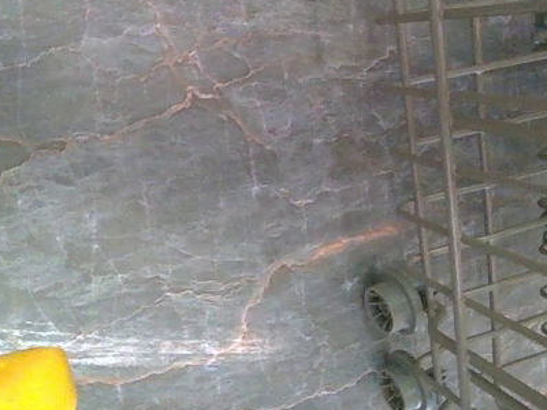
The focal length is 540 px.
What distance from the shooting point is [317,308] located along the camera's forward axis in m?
0.286

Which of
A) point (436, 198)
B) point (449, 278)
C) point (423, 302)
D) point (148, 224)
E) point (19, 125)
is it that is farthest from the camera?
point (449, 278)

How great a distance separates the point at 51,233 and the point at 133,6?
96mm

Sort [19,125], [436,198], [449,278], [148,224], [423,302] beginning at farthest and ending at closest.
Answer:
[449,278] → [436,198] → [423,302] → [148,224] → [19,125]

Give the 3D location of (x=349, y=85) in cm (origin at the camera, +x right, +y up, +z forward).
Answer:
(3.8, 6.0, 26.5)

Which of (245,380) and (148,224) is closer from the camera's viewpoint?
(148,224)

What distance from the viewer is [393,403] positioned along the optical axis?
303 millimetres

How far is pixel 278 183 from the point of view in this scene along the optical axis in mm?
260

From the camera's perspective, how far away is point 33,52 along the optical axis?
8.10 inches

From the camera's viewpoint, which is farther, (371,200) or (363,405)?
(363,405)

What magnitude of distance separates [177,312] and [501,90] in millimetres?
222

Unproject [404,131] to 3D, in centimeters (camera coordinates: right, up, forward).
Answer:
(7.1, 4.0, 28.5)

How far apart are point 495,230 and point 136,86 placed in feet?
0.769

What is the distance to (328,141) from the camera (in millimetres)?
267

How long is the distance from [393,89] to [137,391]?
7.47 inches

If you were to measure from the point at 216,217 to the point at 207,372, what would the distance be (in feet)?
0.251

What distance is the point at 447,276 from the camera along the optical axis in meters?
0.322

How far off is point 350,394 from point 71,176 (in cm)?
19.3

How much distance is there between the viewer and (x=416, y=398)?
28.7 centimetres

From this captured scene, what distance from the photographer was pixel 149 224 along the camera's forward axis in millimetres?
239

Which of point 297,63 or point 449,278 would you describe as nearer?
point 297,63

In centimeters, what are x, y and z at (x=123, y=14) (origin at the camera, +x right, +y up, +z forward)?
(-5.9, 7.6, 21.5)

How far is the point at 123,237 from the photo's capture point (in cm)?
23.6
